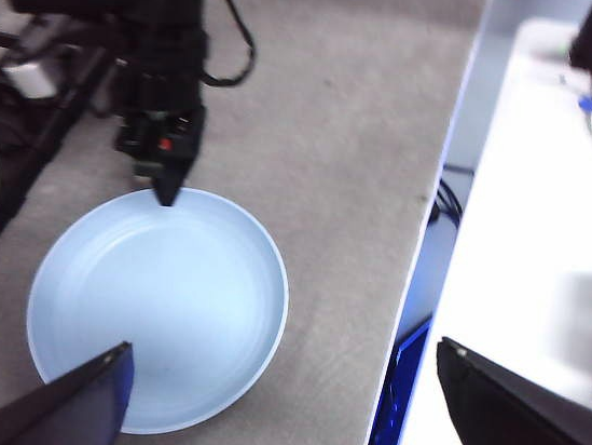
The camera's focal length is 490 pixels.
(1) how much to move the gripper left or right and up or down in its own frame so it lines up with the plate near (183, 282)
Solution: left: 8.5cm, down: 9.0cm
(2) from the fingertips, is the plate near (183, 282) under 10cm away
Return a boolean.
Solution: false
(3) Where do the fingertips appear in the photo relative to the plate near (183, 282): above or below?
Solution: below
